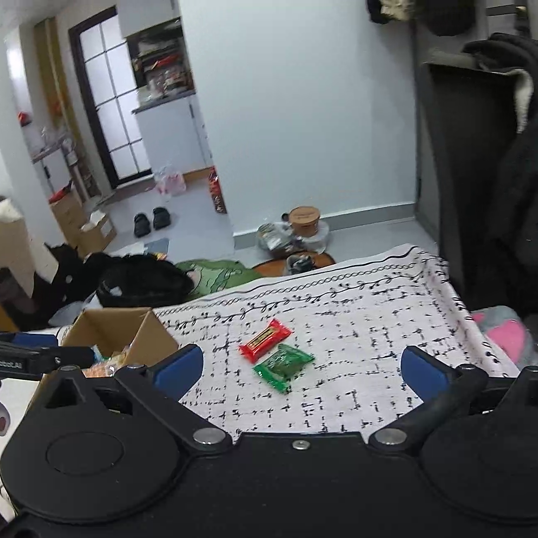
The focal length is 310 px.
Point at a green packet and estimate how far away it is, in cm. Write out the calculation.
Position in the image: (279, 368)
Edge pixels: (268, 382), (296, 348)
Size in pixels = √((296 − 268)² + (382 − 348)²) = 44 px
Actual size ≈ 5.4 cm
Distance from the camera = focal length × actual size ÷ size in pixels = 310 × 5.4 ÷ 44 = 38.0 cm
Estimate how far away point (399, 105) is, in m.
1.18
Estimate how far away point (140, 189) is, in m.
2.63
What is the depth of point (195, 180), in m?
2.43
